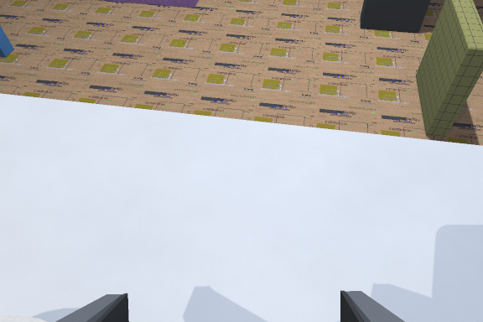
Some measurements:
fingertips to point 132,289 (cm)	7
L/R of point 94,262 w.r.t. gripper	left
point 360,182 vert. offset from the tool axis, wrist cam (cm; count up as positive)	4
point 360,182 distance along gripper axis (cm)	9
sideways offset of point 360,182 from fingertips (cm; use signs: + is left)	-7
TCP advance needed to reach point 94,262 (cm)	6
